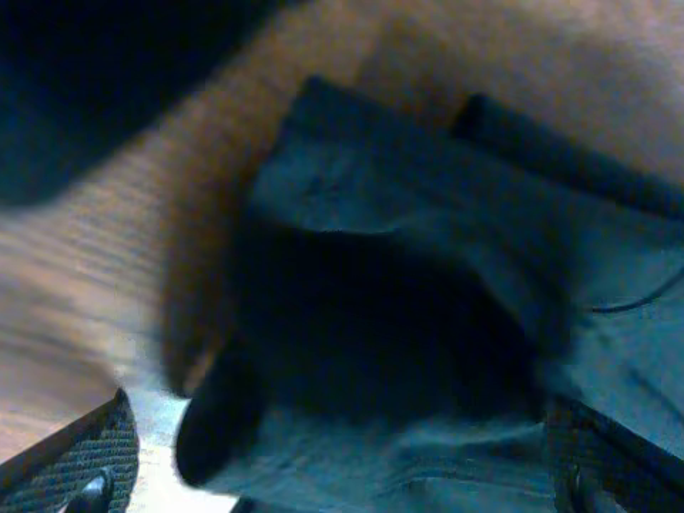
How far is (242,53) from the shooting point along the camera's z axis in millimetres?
71

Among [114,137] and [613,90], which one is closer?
[114,137]

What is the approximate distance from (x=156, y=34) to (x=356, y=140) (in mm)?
33

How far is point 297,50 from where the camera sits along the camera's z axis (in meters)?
0.07

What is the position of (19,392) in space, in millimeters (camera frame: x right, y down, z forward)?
(-61, 26, 87)

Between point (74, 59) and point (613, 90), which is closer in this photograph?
point (74, 59)

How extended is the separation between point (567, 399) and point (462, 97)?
0.198 feet

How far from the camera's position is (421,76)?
81 millimetres

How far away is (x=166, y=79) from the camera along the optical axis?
0.07m

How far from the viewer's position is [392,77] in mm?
79

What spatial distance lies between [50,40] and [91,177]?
0.065 feet

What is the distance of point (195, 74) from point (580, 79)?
73mm

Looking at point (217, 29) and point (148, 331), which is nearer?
point (217, 29)

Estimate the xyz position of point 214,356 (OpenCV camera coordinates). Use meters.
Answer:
(-0.027, 0.021, 0.097)

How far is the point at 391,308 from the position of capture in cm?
9.1

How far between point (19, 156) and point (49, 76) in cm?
1.3

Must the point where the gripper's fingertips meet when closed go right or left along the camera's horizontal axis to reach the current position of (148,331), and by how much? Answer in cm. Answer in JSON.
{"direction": "left", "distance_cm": 3.7}

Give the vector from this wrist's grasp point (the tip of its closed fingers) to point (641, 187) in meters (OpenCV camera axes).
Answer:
(0.071, -0.050, 0.012)

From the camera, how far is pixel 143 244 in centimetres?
8.0

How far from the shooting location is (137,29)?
6.5 centimetres

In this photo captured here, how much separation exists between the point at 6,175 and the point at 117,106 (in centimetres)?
2.0

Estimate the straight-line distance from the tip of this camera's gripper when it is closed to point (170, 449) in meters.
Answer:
0.04

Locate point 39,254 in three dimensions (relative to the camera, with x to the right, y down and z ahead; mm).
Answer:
(-50, 0, 76)

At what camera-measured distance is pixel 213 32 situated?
0.07 m
